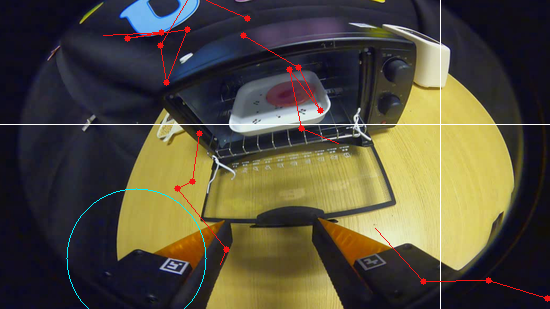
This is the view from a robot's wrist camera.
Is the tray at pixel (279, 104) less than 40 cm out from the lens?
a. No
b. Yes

b

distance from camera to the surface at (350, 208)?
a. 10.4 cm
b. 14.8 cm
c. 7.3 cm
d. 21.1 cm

d

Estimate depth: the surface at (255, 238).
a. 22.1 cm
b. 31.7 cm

a

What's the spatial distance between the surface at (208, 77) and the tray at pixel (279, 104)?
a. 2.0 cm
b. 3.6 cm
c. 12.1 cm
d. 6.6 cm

c

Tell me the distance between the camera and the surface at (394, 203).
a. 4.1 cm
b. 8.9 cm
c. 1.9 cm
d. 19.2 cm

d

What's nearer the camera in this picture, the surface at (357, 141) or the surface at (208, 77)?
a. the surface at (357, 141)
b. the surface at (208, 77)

b

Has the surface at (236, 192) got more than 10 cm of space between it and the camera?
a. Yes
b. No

a

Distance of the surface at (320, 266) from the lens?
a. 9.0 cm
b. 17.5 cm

b

